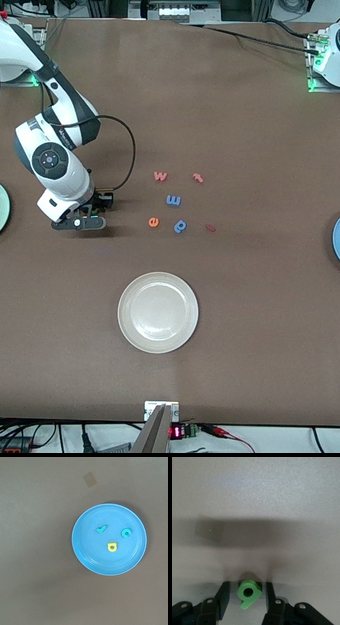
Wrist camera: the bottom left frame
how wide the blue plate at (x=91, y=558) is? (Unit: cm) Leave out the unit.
19.7
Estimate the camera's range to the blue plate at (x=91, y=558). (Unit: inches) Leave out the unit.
20.7
